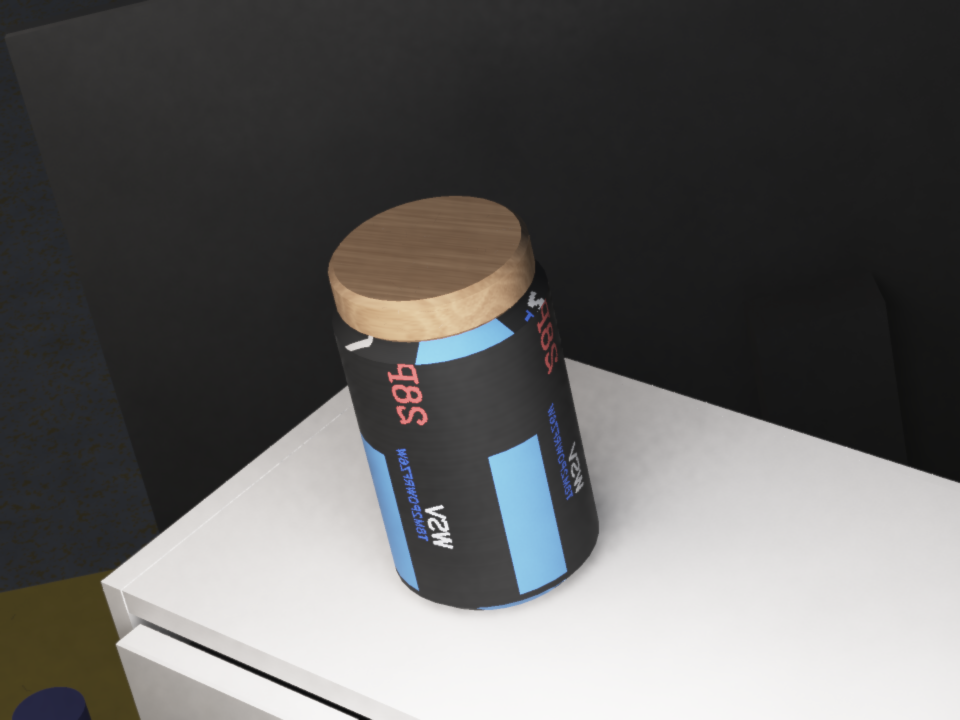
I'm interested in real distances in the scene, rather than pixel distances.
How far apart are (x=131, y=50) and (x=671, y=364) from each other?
0.271 meters

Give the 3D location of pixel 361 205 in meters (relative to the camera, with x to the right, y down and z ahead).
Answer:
(-0.048, -0.062, 1.215)

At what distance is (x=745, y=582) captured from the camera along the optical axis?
0.960 m

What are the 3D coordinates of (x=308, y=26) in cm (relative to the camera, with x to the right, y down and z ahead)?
(-6.6, -12.9, 117.0)

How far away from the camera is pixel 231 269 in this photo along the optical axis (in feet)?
4.012

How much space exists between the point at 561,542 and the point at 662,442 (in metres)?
0.084

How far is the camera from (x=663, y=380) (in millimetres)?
1281

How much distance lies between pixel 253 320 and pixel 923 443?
0.990 feet

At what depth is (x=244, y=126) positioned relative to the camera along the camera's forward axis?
118.9 cm

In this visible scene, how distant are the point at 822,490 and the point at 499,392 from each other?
0.131 m

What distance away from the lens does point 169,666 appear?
39.42 inches

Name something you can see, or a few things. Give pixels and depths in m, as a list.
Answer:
- jar (463, 402): 0.921 m

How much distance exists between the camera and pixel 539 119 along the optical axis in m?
1.206

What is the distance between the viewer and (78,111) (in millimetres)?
1176

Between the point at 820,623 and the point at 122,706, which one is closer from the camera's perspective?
the point at 820,623

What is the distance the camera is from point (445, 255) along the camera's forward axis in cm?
92.4

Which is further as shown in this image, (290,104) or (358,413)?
(290,104)

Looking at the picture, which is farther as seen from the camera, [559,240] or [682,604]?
[559,240]
